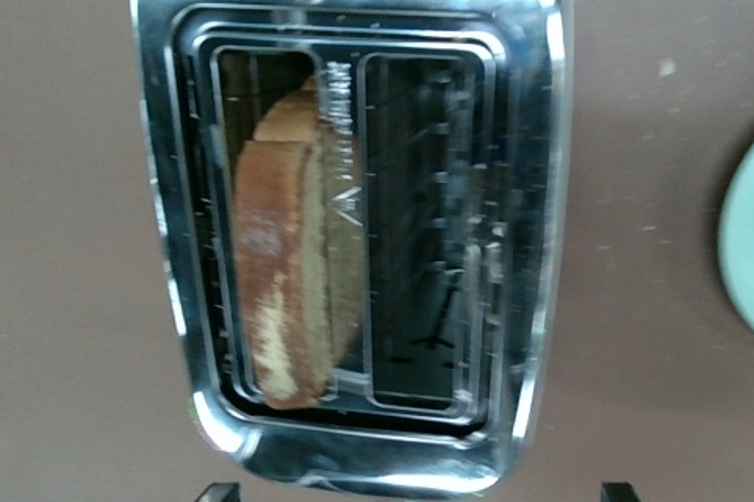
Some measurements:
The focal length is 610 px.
Prompt: What's the approach-axis offset to the upright slice located at (x=288, y=251) from the fingertips?
Options: 4.4cm | 2.2cm
Response: 2.2cm

Prompt: how much further forward from fingertips to the toaster located at (x=348, y=188)
Options: 12.1cm | 23.9cm | 6.1cm | 47.2cm
Response: 6.1cm

Prompt: Say whether the arm needs to shift left or right to align with the upright slice located at (x=288, y=251).
Options: left | right
Response: left

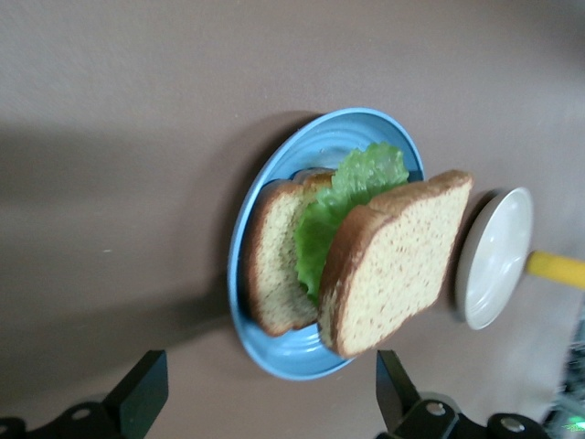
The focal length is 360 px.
Prompt: What's the approach-axis offset to the lettuce located at (x=352, y=197) from the fingertips?
Options: 12.1cm | 6.6cm | 21.9cm | 3.6cm
Response: 6.6cm

Prompt: how much further forward from fingertips to the sandwich located at (x=366, y=261)
Options: 1.8cm | 3.5cm
Response: 3.5cm

Prompt: Say whether the arm needs to shift left or right to align with the lettuce located at (x=352, y=197).
Options: right | left
Response: right

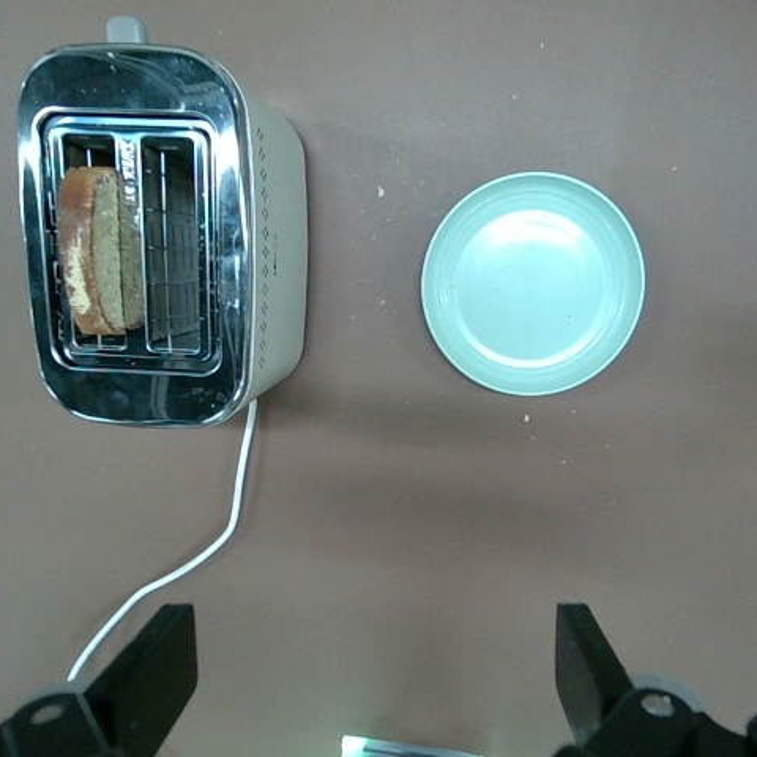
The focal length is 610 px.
Prompt: What's the approach-axis offset to the toaster located at (x=270, y=204) from the fingertips?
Options: 13.9cm | 28.8cm
Response: 28.8cm

Prompt: how much further forward from fingertips to the bread slice located at (x=93, y=254)
Options: 13.6cm | 20.5cm
Response: 20.5cm

Prompt: Say whether the arm needs to shift left or right to align with the toaster located at (x=270, y=204).
Options: right | left
Response: left

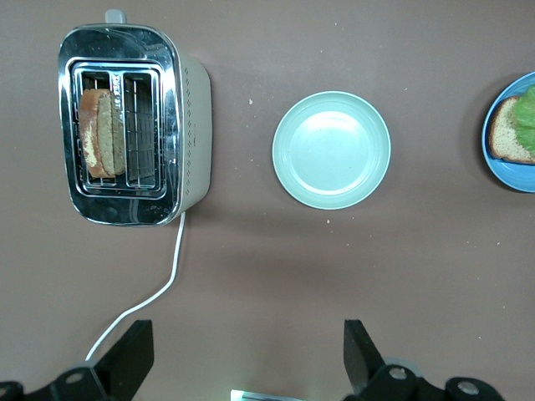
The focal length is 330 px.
Prompt: What's the approach-axis offset to the toaster located at (x=193, y=126) from the fingertips?
Options: 6.8cm | 29.5cm | 14.1cm
Response: 29.5cm

Prompt: Say whether the arm needs to shift left or right to align with the toaster located at (x=193, y=126).
Options: right | left
Response: left

